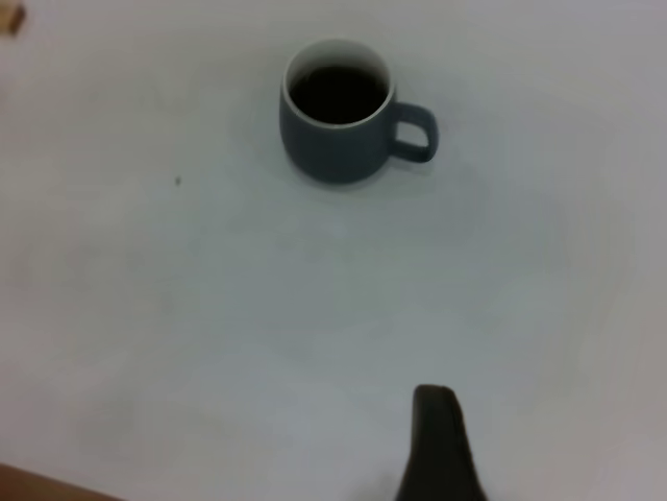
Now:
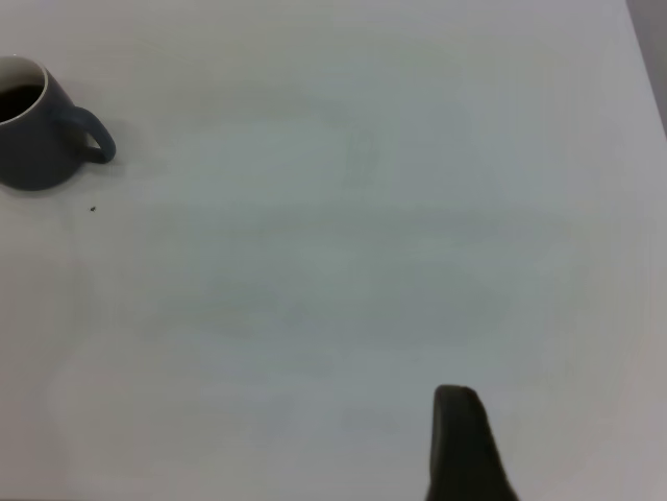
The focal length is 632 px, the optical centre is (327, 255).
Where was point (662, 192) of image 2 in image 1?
out of view
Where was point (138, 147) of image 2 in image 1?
[236, 126]
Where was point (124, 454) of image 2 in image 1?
[167, 465]
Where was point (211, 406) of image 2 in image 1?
[261, 435]
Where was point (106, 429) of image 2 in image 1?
[154, 434]
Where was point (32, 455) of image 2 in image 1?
[79, 444]
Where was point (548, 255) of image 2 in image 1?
[657, 349]
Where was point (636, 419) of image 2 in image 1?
out of view
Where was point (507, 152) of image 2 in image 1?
[639, 215]
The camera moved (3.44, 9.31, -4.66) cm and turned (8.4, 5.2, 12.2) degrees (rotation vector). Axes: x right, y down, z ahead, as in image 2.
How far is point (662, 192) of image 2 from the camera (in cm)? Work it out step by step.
Match in image 1: out of view, so can't triangulate
Estimated depth ≈ 57.0 cm
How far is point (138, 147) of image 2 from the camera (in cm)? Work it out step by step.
Match in image 1: (236, 126)
Lens distortion: small
With the camera's turn undone = (236, 126) rotated by (-8.4, -5.2, -12.2) degrees = (163, 246)
Shift in y = 246 − 147 = 99 px
Pixels from centre = 246 − 255 = -9 px
Depth = (focal length × move down − pixels from centre × move ahead) ÷ shift = (632 × 9.31 − (-9) × (-4.66)) ÷ 99 = (5883.92 − 41.94) ÷ 99 = 5841.98 ÷ 99 = 59.0 cm
